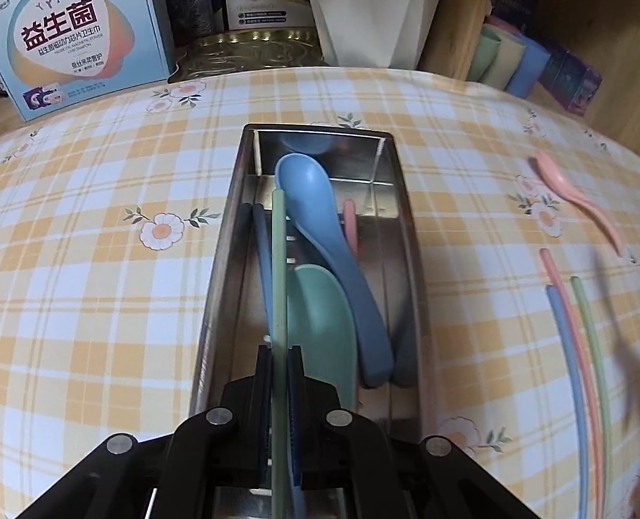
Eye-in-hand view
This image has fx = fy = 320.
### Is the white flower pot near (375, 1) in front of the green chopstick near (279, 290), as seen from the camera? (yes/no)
No

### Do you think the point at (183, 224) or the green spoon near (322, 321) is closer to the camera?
The green spoon near (322, 321)

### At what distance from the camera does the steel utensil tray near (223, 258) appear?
About 14.0 cm

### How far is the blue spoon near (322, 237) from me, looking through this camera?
About 18.2 cm

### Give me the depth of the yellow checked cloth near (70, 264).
About 17.1 cm

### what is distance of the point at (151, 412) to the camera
About 13.4 cm

